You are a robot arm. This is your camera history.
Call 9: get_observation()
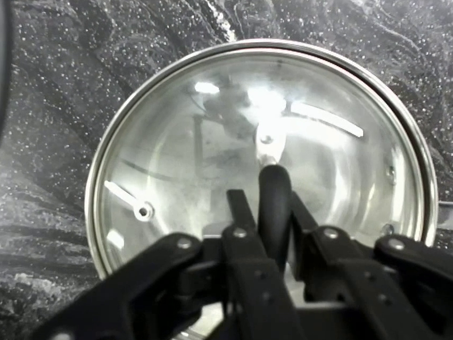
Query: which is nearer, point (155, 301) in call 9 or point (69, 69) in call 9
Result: point (155, 301) in call 9
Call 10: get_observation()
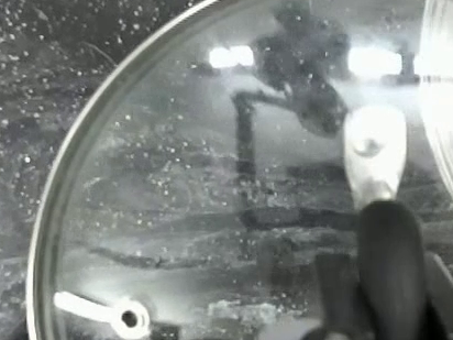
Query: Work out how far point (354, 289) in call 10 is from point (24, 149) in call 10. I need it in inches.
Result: 9.5 in
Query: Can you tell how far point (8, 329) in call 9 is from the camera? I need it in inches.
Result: 12.3 in
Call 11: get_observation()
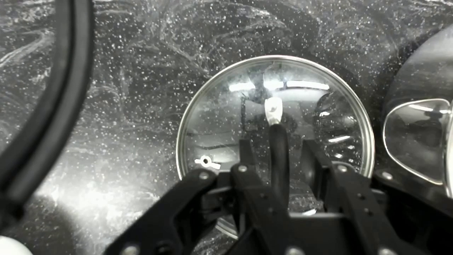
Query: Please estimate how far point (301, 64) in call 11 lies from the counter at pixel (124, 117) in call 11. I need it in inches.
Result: 6.5 in
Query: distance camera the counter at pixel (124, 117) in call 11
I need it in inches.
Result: 9.5 in
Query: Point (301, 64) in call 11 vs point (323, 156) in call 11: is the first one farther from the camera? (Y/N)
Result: Y
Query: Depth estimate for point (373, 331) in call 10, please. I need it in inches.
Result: 5.4 in
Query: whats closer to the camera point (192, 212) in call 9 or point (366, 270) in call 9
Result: point (366, 270) in call 9
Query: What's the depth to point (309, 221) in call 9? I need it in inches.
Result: 5.6 in
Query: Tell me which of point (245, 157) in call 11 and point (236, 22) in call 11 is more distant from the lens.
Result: point (236, 22) in call 11
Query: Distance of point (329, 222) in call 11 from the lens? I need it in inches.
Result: 3.6 in
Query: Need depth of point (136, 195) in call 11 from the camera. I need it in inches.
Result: 9.9 in
